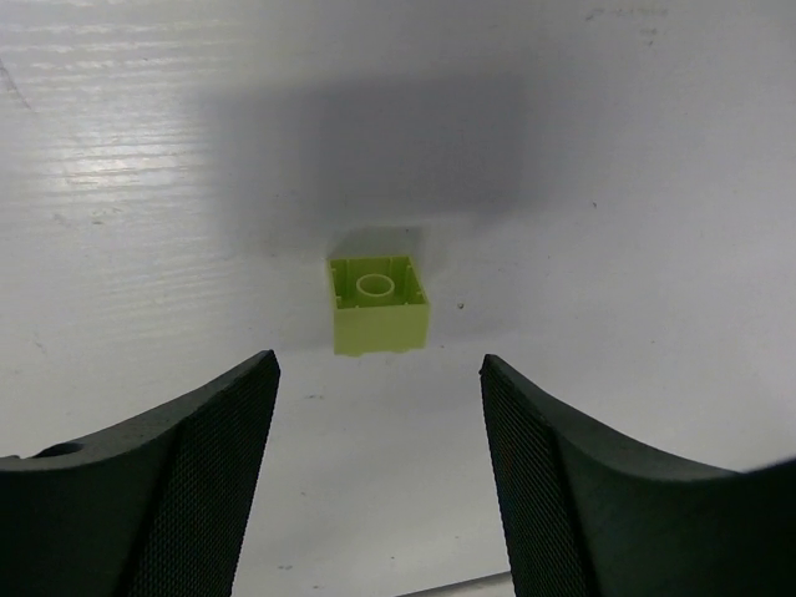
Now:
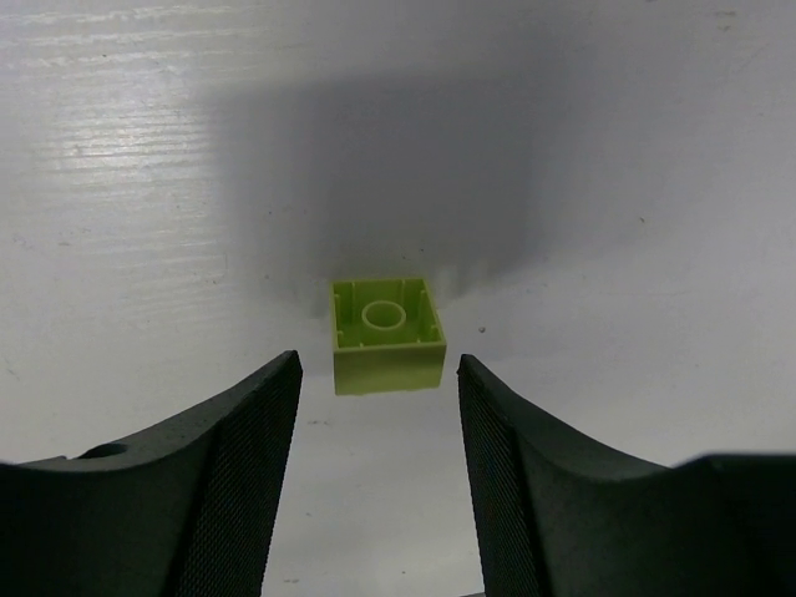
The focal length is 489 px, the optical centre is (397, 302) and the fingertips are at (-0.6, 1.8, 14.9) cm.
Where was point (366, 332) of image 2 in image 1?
[361, 298]
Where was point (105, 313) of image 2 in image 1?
[121, 290]
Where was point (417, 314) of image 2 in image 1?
[404, 284]
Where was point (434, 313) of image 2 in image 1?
[419, 282]
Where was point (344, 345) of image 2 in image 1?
[342, 307]
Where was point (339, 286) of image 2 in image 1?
[335, 262]
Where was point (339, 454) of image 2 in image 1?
[332, 429]
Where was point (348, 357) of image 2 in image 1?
[345, 317]
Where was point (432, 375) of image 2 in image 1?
[420, 335]
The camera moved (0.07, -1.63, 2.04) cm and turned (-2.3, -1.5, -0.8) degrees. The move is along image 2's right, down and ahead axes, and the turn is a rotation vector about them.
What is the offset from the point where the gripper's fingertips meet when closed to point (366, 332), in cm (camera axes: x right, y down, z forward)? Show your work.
In image 1: (361, 298)
Lens distortion: small
With the camera's turn undone = (361, 298) rotated by (2.3, 1.5, 0.8) degrees = (374, 278)
Parallax in y = 278 - 332 = -54 px
Pixels from centre = 278 - 302 = -24 px
Depth = (focal length * move down - pixels from centre * move ahead) / parallax = (489 * (-1.63) - (-24) * 2.04) / (-54) = (-797.07 - (-48.96)) / (-54) = -748.11 / (-54) = 13.9 cm
Right of the camera = (x - centre x) * depth / focal length = (366 - 397) * 13.9 / 489 = -0.9 cm
Down from the camera = (y - centre y) * depth / focal length = (332 - 302) * 13.9 / 489 = 0.9 cm
From the fingertips = (right, down, depth) - fingertips = (-0.9, 0.9, 13.9) - (-0.6, 1.8, 14.9) = (-0.3, -0.9, -1.0) cm
Between the fingers? maybe
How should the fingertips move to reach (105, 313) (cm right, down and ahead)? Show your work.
In image 1: (121, 290)
Lens distortion: small
With the camera's turn undone = (121, 290) rotated by (2.3, 1.5, 0.8) degrees = (137, 267)
Parallax in y = 267 - 313 = -46 px
Pixels from centre = 267 - 302 = -35 px
Depth = (focal length * move down - pixels from centre * move ahead) / parallax = (489 * (-1.63) - (-35) * 2.04) / (-46) = (-797.07 - (-71.4)) / (-46) = -725.67 / (-46) = 15.8 cm
Right of the camera = (x - centre x) * depth / focal length = (105 - 397) * 15.8 / 489 = -9.4 cm
Down from the camera = (y - centre y) * depth / focal length = (313 - 302) * 15.8 / 489 = 0.4 cm
From the fingertips = (right, down, depth) - fingertips = (-9.4, 0.4, 15.8) - (-0.6, 1.8, 14.9) = (-8.8, -1.4, 0.9) cm
Between the fingers? no
